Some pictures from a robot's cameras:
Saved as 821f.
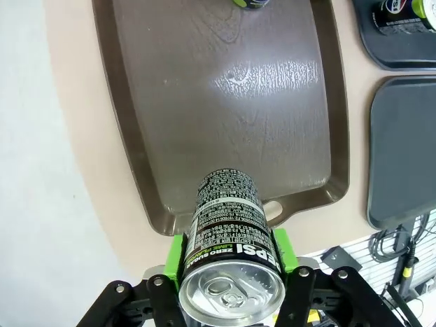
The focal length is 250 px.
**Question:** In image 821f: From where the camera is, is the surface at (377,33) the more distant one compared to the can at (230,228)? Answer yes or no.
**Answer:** yes

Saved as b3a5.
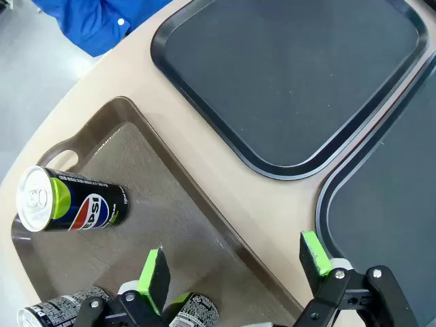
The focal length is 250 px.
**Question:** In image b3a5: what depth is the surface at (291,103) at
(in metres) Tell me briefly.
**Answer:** Close to 0.244 m.

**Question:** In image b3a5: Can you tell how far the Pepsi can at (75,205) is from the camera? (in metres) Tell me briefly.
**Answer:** 0.171 m from the camera.

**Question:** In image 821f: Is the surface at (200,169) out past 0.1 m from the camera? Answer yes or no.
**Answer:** yes

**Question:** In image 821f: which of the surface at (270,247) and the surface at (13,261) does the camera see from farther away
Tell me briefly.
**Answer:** the surface at (13,261)

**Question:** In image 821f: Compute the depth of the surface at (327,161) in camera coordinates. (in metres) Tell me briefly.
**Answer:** Close to 0.341 m.

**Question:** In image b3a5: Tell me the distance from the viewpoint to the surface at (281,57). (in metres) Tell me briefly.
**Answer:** 0.253 m, roughly.

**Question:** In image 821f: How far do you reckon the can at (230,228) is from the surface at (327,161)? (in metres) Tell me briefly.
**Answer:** Estimated: 0.271 m.

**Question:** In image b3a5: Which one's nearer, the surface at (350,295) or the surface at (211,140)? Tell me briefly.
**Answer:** the surface at (350,295)

